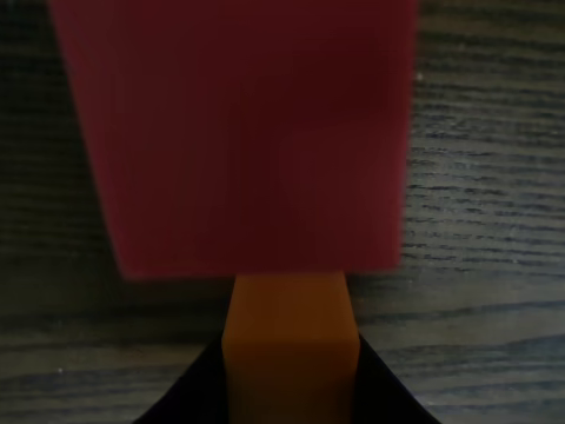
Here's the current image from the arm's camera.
Q: what is distance of the orange cube at pixel (291, 346) to the camera
A: 7.4 centimetres
Q: what is distance of pixel (531, 75) to the camera
A: 7.6 centimetres
Q: what is distance of pixel (15, 169) to the camera
A: 8.6 centimetres
Q: what is distance of pixel (496, 192) to the camera
A: 8.6 centimetres
